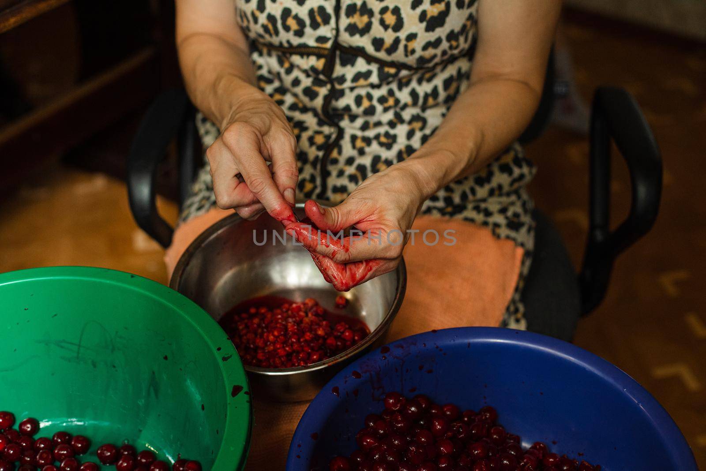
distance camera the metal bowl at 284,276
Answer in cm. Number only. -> 104.0
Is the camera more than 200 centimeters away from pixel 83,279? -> nope
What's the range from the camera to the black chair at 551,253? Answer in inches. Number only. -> 46.8
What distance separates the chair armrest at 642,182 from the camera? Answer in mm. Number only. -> 1064
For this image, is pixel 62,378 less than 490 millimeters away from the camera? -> nope
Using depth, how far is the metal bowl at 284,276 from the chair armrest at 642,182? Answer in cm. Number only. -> 40.9
